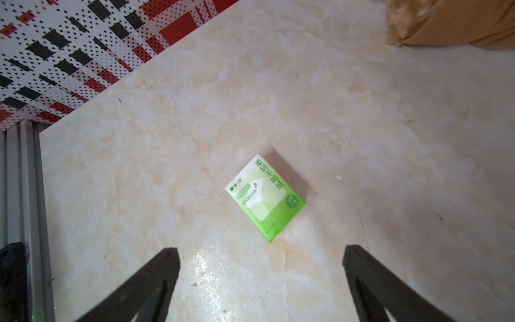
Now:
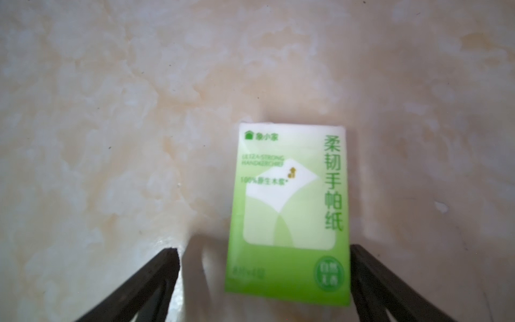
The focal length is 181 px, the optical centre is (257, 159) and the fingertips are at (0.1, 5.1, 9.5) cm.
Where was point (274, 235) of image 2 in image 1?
[267, 209]
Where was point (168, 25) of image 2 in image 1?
[195, 105]
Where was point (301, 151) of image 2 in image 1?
[252, 175]
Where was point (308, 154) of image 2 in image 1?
[255, 173]
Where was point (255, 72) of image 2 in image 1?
[243, 123]
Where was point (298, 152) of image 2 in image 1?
[251, 176]
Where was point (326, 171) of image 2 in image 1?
[264, 172]
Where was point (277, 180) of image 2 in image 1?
[253, 192]
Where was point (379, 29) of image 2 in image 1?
[305, 89]
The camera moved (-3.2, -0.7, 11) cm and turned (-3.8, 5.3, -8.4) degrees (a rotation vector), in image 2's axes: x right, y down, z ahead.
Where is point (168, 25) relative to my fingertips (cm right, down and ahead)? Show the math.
In image 1: (195, 105)
Lens distortion: small
With the camera's turn undone = (195, 105) rotated by (3.8, -5.3, 8.4) degrees = (184, 79)
Disparity in y = 79 − 25 = 54 px
Pixels from centre = 79 − 159 = -80 px
Depth = (focal length × move down − pixels from centre × move ahead) / disparity = (181 × (-0.7) − (-80) × 11) / 54 = (-126.7 − (-880)) / 54 = 753.3 / 54 = 13.9 cm
Right of the camera ≈ -6.9 cm
Down from the camera ≈ -9.6 cm
From the fingertips = (right, down, depth) − fingertips = (-6.9, -9.6, 13.9) − (0.1, 5.1, 9.5) = (-7.0, -14.7, 4.4) cm
Between the fingers? no
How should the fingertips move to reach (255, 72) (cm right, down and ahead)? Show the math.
In image 1: (243, 123)
Lens distortion: small
With the camera's turn undone = (243, 123) rotated by (3.8, -5.3, 8.4) degrees = (232, 107)
Disparity in y = 107 − 72 = 35 px
Pixels from centre = 107 − 159 = -52 px
Depth = (focal length × move down − pixels from centre × move ahead) / disparity = (181 × (-0.7) − (-52) × 11) / 35 = (-126.7 − (-572)) / 35 = 445.3 / 35 = 12.7 cm
Right of the camera ≈ -0.2 cm
Down from the camera ≈ -5.7 cm
From the fingertips = (right, down, depth) − fingertips = (-0.2, -5.7, 12.7) − (0.1, 5.1, 9.5) = (-0.3, -10.8, 3.2) cm
Between the fingers? no
